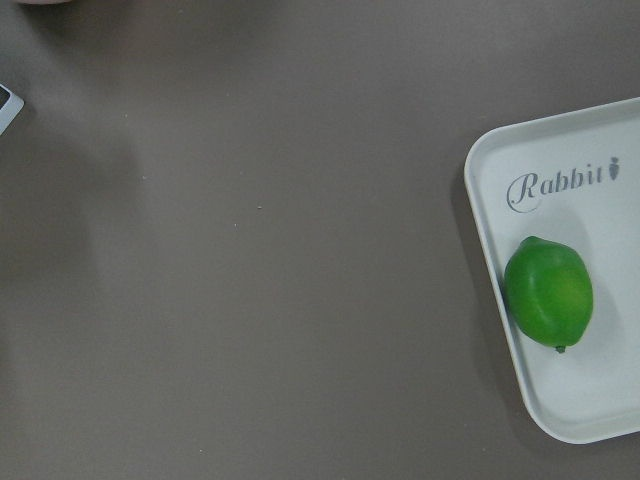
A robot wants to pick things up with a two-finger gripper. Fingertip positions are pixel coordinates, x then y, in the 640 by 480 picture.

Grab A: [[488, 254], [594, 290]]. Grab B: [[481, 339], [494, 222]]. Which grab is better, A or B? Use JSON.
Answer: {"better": "A", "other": "slips"}

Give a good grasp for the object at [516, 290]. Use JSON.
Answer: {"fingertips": [[520, 348], [536, 231]]}

